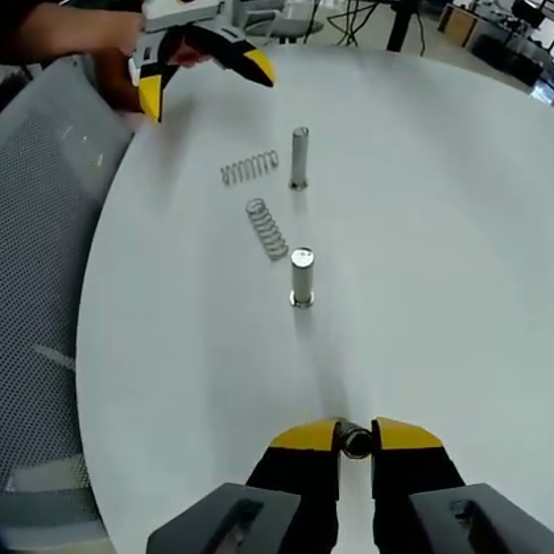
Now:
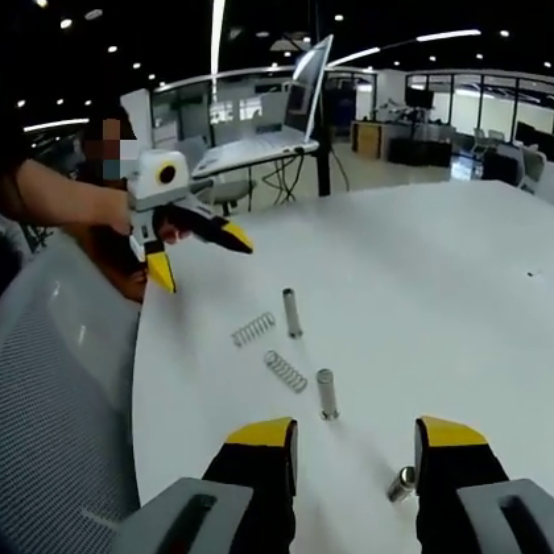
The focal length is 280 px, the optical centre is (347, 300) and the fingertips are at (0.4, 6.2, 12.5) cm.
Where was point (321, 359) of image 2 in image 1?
[317, 224]
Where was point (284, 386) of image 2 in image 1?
[260, 246]
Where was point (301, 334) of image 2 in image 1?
[304, 186]
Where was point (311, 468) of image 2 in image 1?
[264, 360]
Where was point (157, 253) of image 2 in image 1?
[152, 77]
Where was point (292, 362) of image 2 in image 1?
[278, 220]
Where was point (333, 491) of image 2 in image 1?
[282, 397]
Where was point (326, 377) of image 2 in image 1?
[305, 260]
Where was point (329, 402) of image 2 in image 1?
[303, 288]
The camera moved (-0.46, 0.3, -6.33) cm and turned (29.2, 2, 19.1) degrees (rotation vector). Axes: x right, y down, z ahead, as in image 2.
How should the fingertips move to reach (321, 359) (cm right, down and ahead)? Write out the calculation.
Same point in image 1: (317, 224)
Lens distortion: too large to triangulate
Depth by eye ≈ 28.0 cm
Right of the camera = (x − centre x) × depth ÷ focal length = (321 − 347) × 28.0 ÷ 280 = -2.6 cm
Down from the camera = (y − centre y) × depth ÷ focal length = (359 − 300) × 28.0 ÷ 280 = 5.9 cm
From the fingertips = (right, down, depth) − fingertips = (-2.6, 5.9, 28.0) − (0.4, 6.2, 12.5) = (-3.0, -0.3, 15.5) cm
Is that point where the fingertips would close? no
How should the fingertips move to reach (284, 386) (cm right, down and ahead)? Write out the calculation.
Same point in image 1: (260, 246)
Lens distortion: too large to triangulate
Depth by eye ≈ 25.3 cm
Right of the camera ≈ -6.1 cm
Down from the camera ≈ 8.1 cm
From the fingertips = (right, down, depth) − fingertips = (-6.1, 8.1, 25.3) − (0.4, 6.2, 12.5) = (-6.5, 1.9, 12.8) cm
Is that point where the fingertips would close? no
